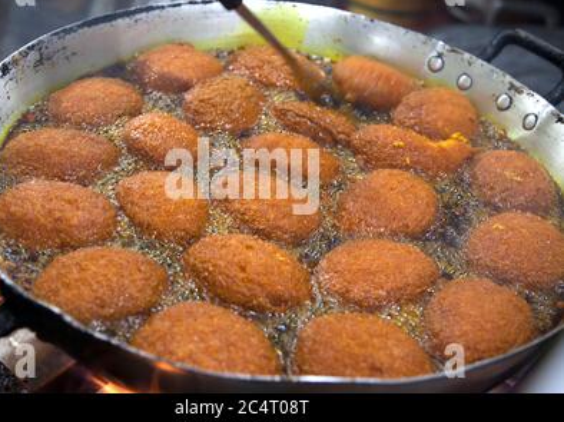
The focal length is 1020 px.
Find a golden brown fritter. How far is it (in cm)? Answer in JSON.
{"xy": [208, 339], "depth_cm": 63.4}
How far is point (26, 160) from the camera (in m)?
0.76
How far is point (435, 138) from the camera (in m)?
0.84
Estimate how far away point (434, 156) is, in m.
0.81
